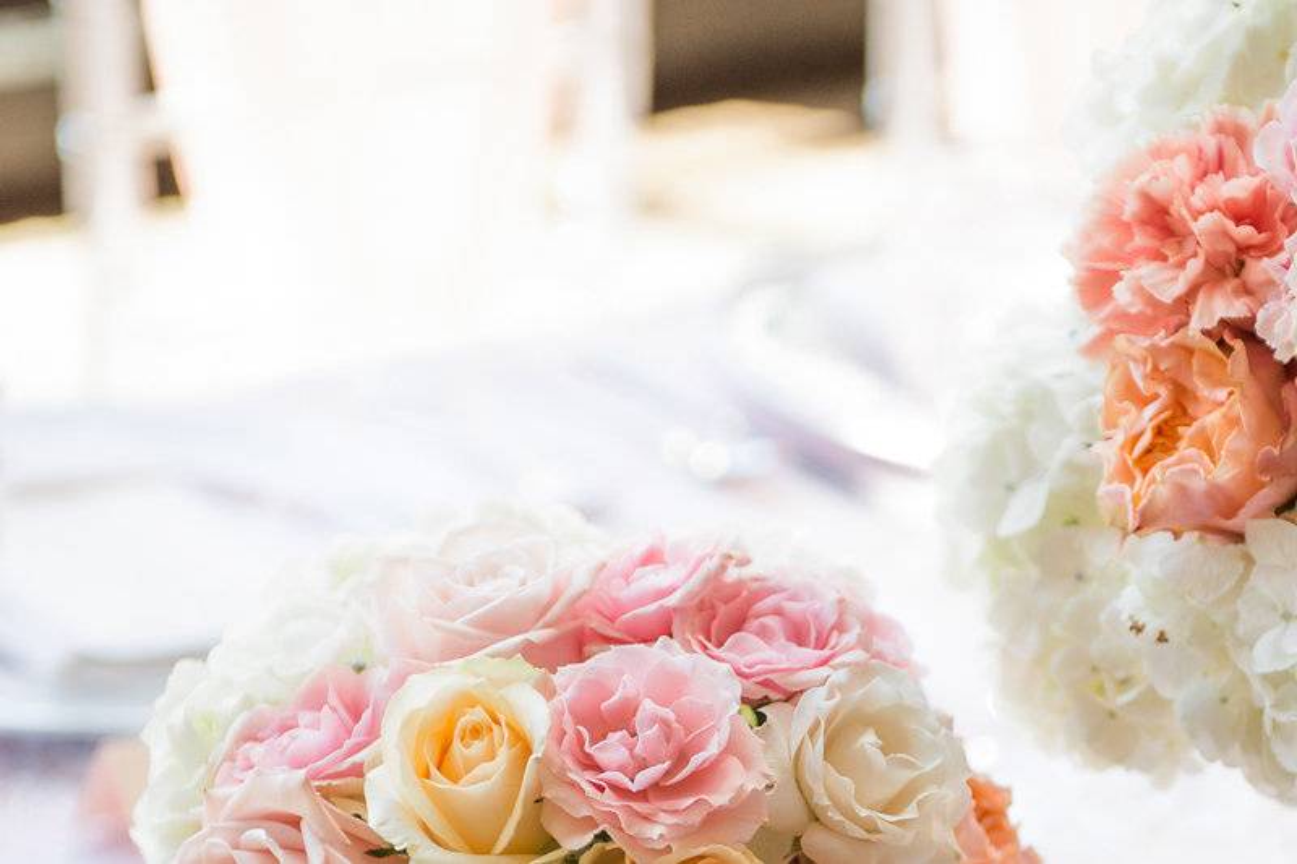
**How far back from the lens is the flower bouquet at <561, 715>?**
804 mm

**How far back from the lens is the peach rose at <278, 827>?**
809 mm

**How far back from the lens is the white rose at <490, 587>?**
854 mm

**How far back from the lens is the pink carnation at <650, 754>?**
792 mm

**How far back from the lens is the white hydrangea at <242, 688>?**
864 mm

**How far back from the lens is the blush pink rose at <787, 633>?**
859 mm

